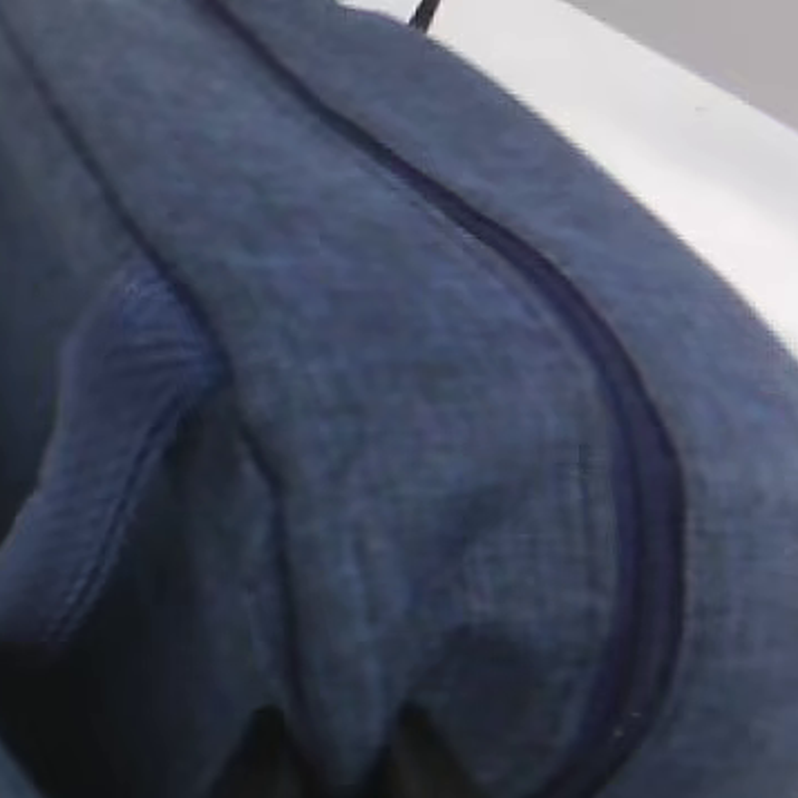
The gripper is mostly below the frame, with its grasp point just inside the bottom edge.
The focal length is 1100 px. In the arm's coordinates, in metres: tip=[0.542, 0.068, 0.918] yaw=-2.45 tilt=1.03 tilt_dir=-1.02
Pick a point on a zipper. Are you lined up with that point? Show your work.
Zipper: at (620, 714)
Spot straight below the gripper: (341, 787)
Offset right in the image ~ 0.029 m
Offset up in the image ~ 0.007 m
Image right, in the arm's axes = (cos(yaw), sin(yaw)) = (cos(-2.45), sin(-2.45)) = (-0.770, -0.638)
Image up, in the arm's axes = (-sin(yaw), cos(yaw)) = (0.638, -0.770)
Move = offset right * image right + offset up * image up = 0.029 * (-0.770, -0.638) + 0.007 * (0.638, -0.770) = (-0.018, -0.024) m
Target = tip + move = (0.542, 0.068) + (-0.018, -0.024) = (0.524, 0.044) m
Length of the move = sqrt((-0.018)**2 + (-0.024)**2) = 0.030 m
Lined up (within 0.02 m)? 0.030 >= 0.02, so no
